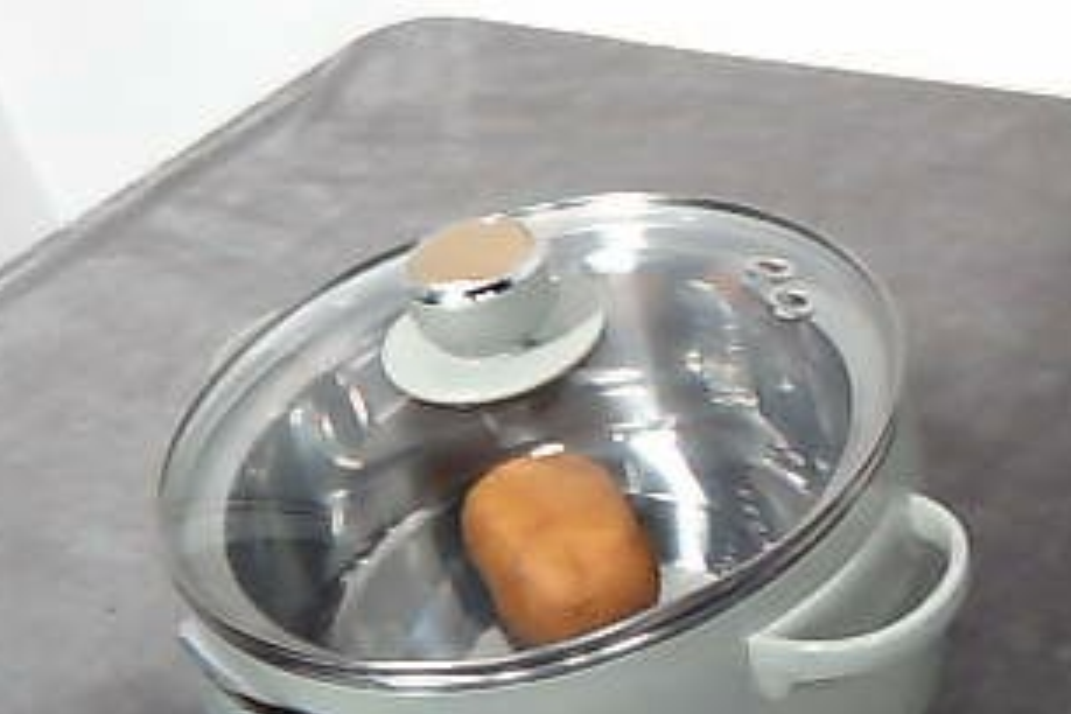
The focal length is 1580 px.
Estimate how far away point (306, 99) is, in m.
1.051
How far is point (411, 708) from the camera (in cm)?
42.1
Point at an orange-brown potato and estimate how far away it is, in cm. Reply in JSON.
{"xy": [561, 547], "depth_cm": 50.7}
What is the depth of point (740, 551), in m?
0.583
